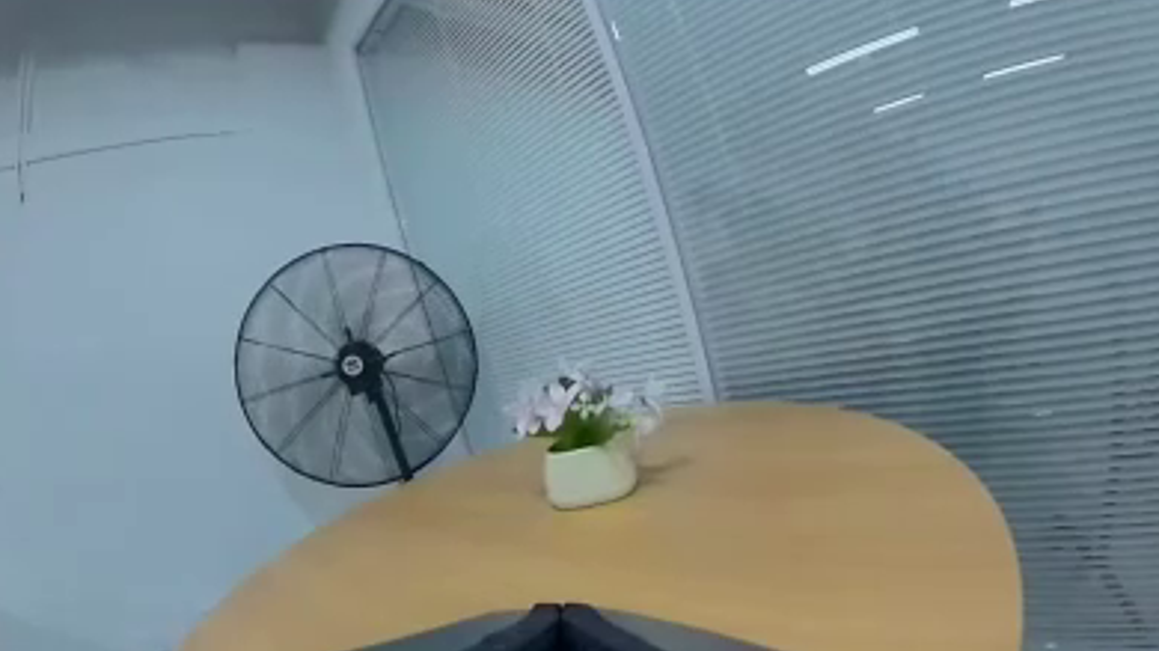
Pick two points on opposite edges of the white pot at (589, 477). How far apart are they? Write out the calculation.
Physical size ≈ 12.1 cm
Edge pixels: (544, 486), (633, 462)
Size in pixels = √((633 − 544)² + (486 − 462)²) = 92 px
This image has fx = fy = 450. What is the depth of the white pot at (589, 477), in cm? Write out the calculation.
Distance = focal length × physical size / size in pixels = 450 × 12.1 / 92 = 59.2 cm
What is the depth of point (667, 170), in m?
0.901
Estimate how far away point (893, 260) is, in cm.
66.2
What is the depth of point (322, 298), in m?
1.333
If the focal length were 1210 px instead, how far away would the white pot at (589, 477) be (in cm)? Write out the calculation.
Distance = focal length × physical size / size in pixels = 1210 × 12.1 / 92 = 159.1 cm
